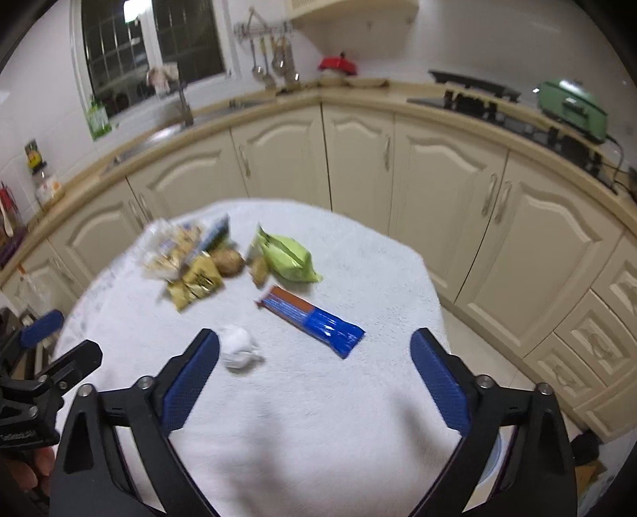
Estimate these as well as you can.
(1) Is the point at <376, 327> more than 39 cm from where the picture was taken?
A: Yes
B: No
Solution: B
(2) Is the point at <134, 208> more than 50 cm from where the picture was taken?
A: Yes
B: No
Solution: A
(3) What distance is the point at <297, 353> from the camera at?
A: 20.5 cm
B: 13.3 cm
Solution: A
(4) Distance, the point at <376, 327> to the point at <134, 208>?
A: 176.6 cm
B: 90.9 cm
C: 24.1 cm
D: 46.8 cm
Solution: B
